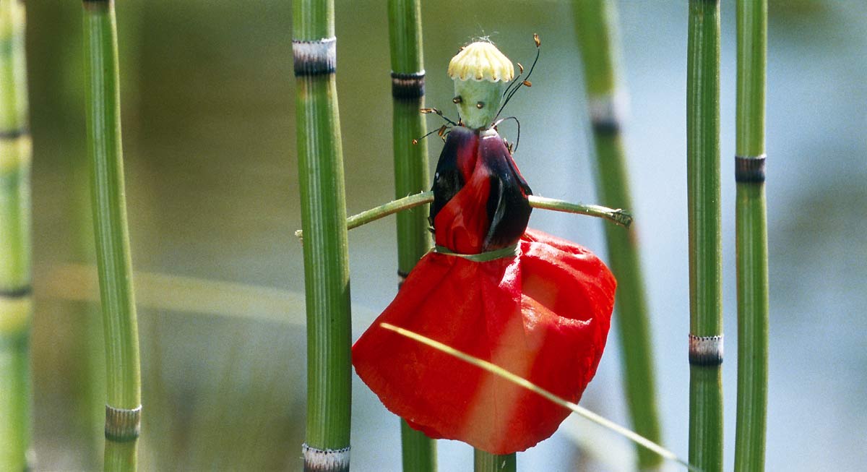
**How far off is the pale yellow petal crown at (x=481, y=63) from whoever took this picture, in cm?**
I'd say 28.5 cm.

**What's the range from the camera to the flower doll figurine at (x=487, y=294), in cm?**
29.0 cm, roughly.

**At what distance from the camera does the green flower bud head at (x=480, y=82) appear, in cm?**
The depth is 28.8 cm.

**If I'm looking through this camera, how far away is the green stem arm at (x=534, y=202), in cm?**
Roughly 29.7 cm.

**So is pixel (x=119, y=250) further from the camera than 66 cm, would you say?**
No.

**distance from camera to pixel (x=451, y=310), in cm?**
Around 29.1 cm.

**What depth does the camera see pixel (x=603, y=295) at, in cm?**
About 30.1 cm from the camera.

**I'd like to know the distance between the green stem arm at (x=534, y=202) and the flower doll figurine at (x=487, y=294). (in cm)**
2.3 cm or so.

